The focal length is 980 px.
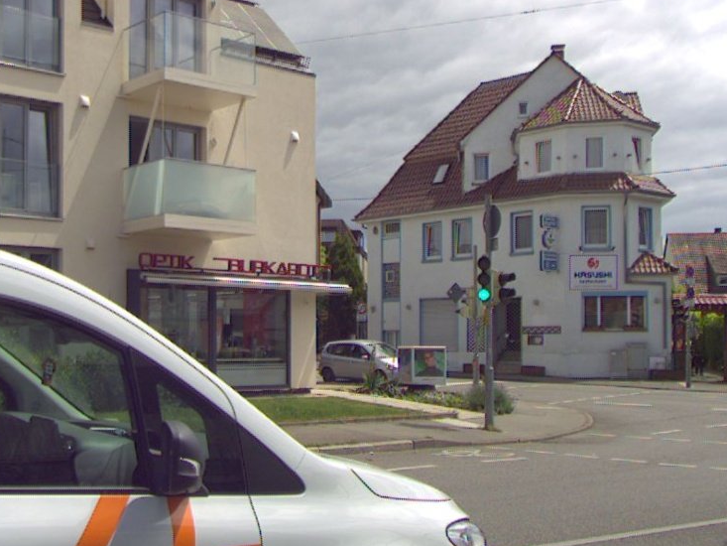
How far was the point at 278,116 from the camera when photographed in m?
23.0

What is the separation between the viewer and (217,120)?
21631 millimetres

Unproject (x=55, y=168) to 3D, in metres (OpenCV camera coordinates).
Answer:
(-6.05, -2.00, 18.55)

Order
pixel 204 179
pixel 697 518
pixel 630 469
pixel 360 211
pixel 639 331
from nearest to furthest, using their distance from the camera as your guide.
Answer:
pixel 697 518 → pixel 630 469 → pixel 204 179 → pixel 639 331 → pixel 360 211

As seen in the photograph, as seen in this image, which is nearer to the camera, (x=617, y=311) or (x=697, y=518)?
(x=697, y=518)

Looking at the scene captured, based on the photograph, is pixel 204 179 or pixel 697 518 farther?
pixel 204 179

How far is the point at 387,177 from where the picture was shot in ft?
164

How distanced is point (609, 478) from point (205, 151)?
12.4 m

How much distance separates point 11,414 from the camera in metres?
3.77

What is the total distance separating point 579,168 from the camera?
43.0 meters

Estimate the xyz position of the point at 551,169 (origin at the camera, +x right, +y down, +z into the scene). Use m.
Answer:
(7.53, -4.12, 43.29)

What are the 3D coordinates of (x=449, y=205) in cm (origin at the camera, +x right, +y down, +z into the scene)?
(369, -292, 4649)

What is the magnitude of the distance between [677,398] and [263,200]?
11.6m

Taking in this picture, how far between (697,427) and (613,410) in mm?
3715

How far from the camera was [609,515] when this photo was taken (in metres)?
8.98

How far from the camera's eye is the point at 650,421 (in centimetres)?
2079

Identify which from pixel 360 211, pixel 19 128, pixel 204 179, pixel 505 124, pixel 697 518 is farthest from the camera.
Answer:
pixel 360 211

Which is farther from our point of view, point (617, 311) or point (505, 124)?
point (617, 311)

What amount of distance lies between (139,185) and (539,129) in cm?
2780

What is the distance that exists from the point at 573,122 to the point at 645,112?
346cm

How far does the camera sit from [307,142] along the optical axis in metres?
23.6

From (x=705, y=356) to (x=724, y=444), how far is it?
1406 inches

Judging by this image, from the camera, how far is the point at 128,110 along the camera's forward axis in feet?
65.7
